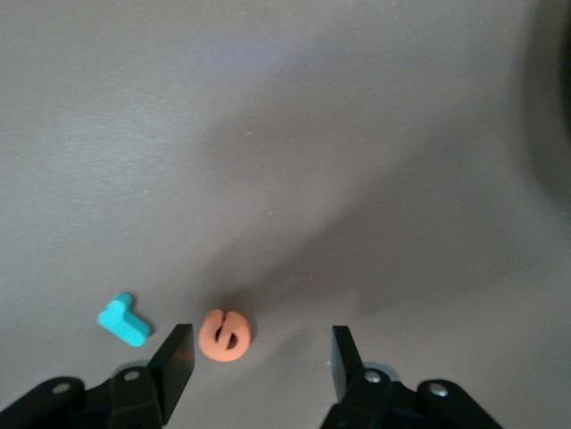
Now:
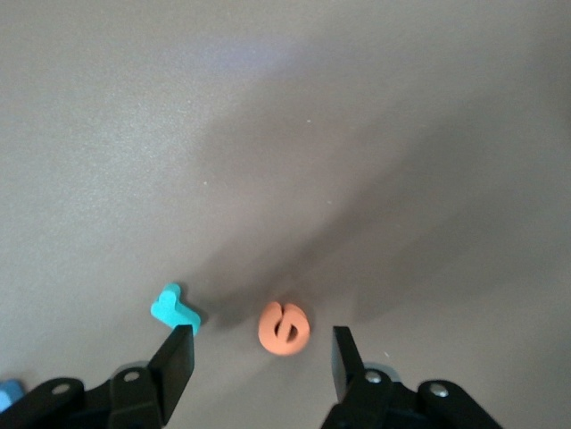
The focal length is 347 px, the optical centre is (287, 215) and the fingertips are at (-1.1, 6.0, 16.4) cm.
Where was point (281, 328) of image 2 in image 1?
[221, 336]
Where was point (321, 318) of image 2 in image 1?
[263, 326]
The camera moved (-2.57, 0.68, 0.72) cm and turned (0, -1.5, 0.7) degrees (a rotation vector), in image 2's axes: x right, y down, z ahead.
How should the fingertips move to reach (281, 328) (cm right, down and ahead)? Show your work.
In image 1: (221, 336)
Lens distortion: small
Corrected for the turn = (221, 336) rotated by (0, 1.5, -0.7) degrees = (232, 336)
Shift in x = 232 - 281 = -49 px
Pixels from centre = 232 - 287 = -55 px
Depth = (focal length * move right - pixels from centre * move ahead) / shift = (347 * (-2.57) - (-55) * 0.72) / (-49) = (-891.79 - (-39.6)) / (-49) = -852.19 / (-49) = 17.4 cm
Right of the camera = (x - centre x) * depth / focal length = (281 - 287) * 17.4 / 347 = -0.3 cm
Down from the camera = (y - centre y) * depth / focal length = (328 - 215) * 17.4 / 347 = 5.7 cm
From the fingertips = (right, down, depth) - fingertips = (-0.3, 5.7, 17.4) - (-1.1, 6.0, 16.4) = (0.8, -0.3, 1.0) cm
Would closing now pinch that exact spot? maybe
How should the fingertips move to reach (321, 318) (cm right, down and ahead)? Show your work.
In image 1: (263, 326)
Lens distortion: small
Corrected for the turn = (263, 326) rotated by (0, 1.5, -0.7) degrees = (273, 326)
Shift in x = 273 - 321 = -48 px
Pixels from centre = 273 - 287 = -14 px
Depth = (focal length * move right - pixels from centre * move ahead) / shift = (347 * (-2.57) - (-14) * 0.72) / (-48) = (-891.79 - (-10.08)) / (-48) = -881.71 / (-48) = 18.4 cm
Right of the camera = (x - centre x) * depth / focal length = (321 - 287) * 18.4 / 347 = 1.8 cm
Down from the camera = (y - centre y) * depth / focal length = (318 - 215) * 18.4 / 347 = 5.5 cm
From the fingertips = (right, down, depth) - fingertips = (1.8, 5.5, 18.4) - (-1.1, 6.0, 16.4) = (2.9, -0.5, 2.0) cm
Would closing now pinch that exact spot? no
